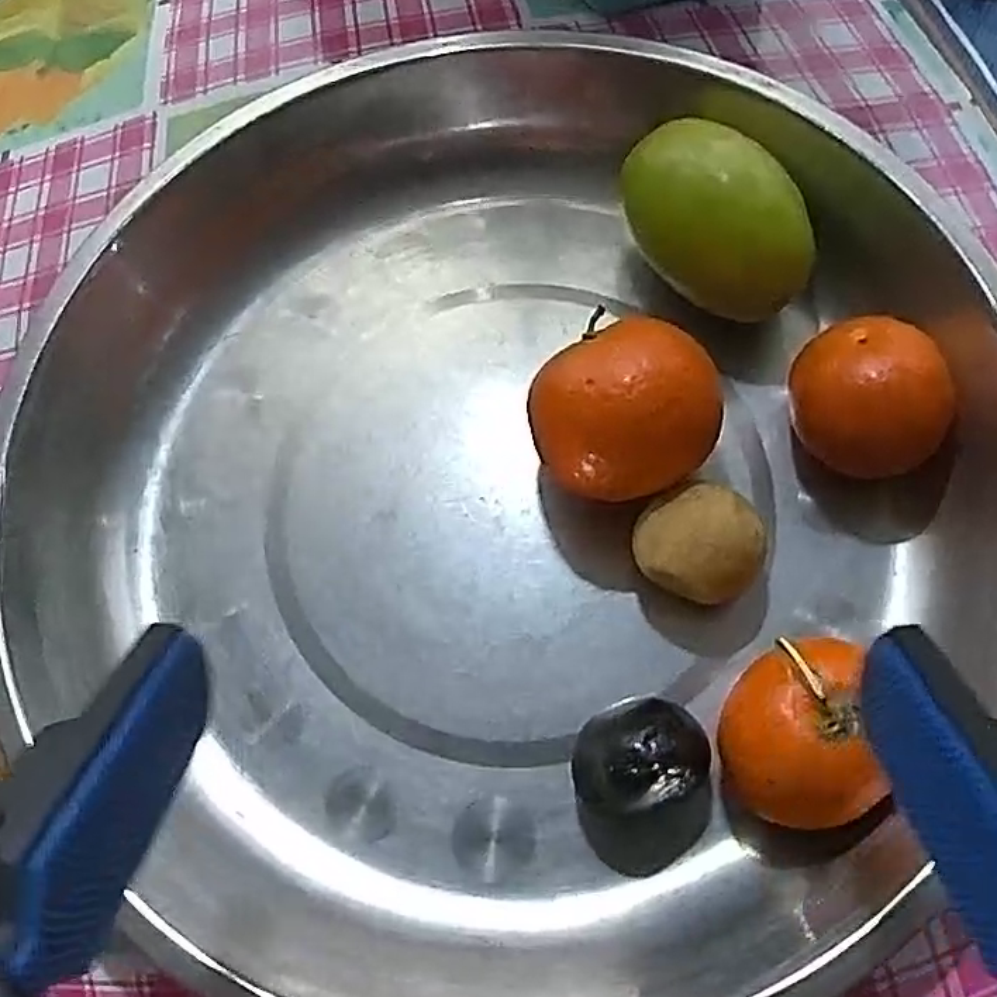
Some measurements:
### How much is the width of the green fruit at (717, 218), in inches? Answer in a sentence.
The span of the green fruit at (717, 218) from edge to edge is 2.0 in.

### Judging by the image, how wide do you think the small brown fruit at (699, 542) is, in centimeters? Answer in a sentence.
The small brown fruit at (699, 542) measures 2.7 cm across.

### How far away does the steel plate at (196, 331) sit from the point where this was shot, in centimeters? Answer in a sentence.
The steel plate at (196, 331) has a depth from the camera of 20.5 cm.

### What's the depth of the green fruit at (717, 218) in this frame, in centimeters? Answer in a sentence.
The green fruit at (717, 218) is at a depth of 18.0 cm.

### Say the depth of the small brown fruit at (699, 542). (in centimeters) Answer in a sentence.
Relative to the camera, the small brown fruit at (699, 542) sits at a depth of 16.0 cm.

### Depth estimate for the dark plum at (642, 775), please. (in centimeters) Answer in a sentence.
The dark plum at (642, 775) sits 14.3 cm from the camera.

